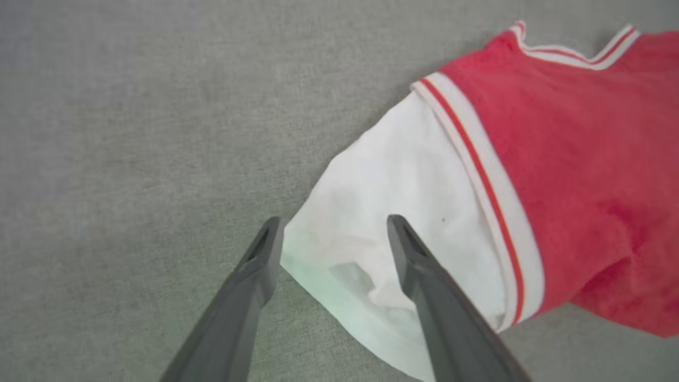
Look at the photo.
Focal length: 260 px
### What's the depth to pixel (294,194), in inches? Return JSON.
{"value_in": 5.8}

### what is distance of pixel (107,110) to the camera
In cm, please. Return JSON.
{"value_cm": 14.5}

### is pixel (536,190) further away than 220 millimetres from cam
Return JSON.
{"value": false}

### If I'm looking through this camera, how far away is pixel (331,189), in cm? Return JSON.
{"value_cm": 14.5}

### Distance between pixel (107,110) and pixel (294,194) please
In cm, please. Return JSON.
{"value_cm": 11.9}

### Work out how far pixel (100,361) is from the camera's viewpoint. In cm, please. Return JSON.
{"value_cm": 11.8}

